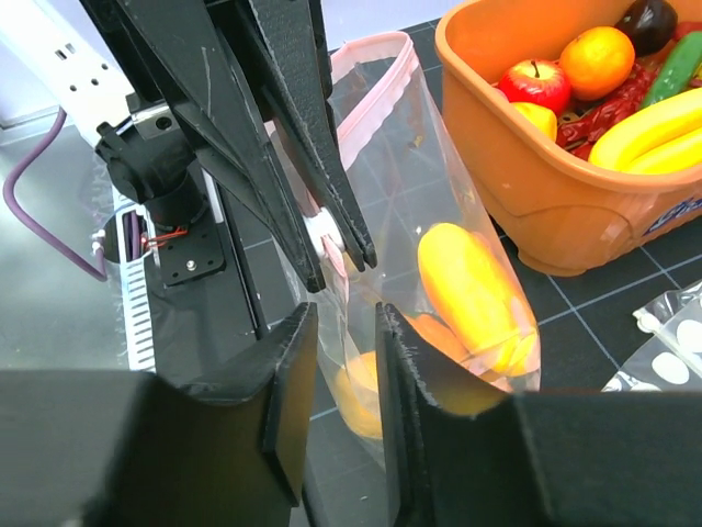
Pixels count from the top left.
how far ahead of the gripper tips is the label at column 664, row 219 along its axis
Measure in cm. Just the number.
18.4
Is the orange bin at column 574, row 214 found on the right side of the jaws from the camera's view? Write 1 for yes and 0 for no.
1
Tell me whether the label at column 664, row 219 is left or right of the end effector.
right
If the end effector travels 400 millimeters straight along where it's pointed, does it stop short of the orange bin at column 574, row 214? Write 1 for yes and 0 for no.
0
